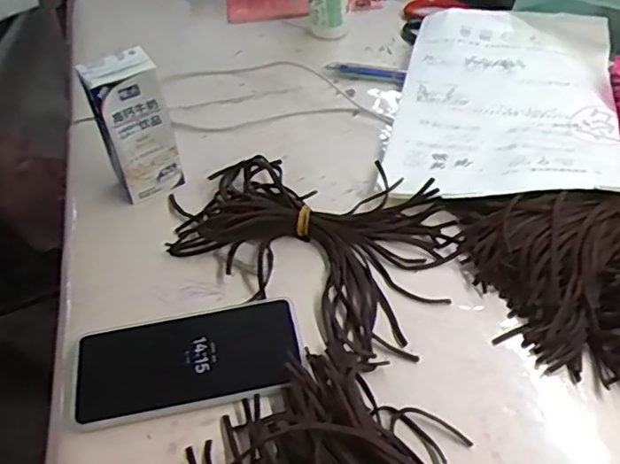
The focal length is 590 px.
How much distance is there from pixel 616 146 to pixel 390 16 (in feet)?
1.118

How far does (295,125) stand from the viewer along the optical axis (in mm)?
624

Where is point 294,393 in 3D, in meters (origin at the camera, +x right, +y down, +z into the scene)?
(-0.011, 0.110, 0.404)

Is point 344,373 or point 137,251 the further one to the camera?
point 137,251

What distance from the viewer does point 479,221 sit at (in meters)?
0.492

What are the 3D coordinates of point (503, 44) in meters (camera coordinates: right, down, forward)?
(0.212, -0.205, 0.649)

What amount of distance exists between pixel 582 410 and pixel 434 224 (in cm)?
18.7

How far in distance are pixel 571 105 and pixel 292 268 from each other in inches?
12.79

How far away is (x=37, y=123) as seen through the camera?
1.120m

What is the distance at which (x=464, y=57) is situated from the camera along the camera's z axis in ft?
2.109

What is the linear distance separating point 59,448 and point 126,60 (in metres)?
0.296

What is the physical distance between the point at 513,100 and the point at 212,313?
369mm

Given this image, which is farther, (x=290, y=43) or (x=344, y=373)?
(x=290, y=43)

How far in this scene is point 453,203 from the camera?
0.513 meters

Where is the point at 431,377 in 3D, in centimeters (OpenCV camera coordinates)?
(8.8, 10.5, 42.6)

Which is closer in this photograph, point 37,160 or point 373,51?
point 373,51

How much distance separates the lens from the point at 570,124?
57.1 cm

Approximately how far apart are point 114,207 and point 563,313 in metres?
0.397

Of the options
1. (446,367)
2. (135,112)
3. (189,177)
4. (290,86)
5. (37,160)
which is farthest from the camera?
(37,160)

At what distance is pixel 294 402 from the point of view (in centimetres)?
40.4

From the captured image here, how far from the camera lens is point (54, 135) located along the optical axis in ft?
3.605

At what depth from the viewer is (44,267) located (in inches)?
51.86

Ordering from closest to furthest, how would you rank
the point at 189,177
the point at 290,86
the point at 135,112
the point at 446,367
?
the point at 446,367 < the point at 135,112 < the point at 189,177 < the point at 290,86
